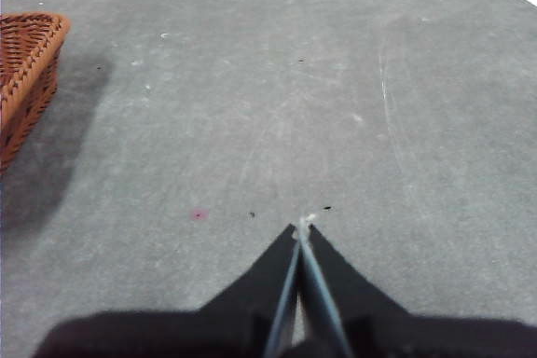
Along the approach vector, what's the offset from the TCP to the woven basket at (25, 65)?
0.217 metres.

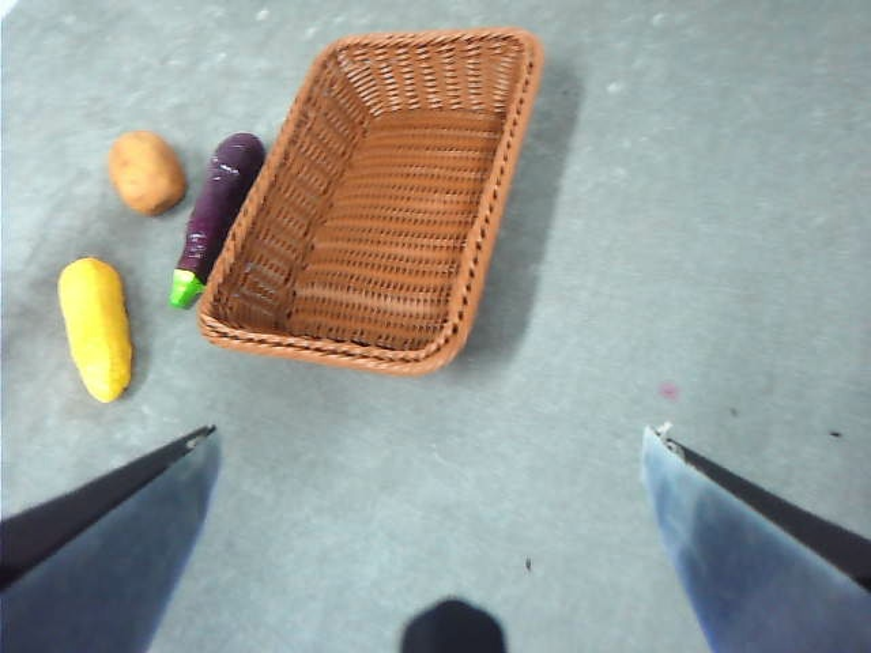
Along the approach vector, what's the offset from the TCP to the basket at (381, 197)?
0.391 metres.

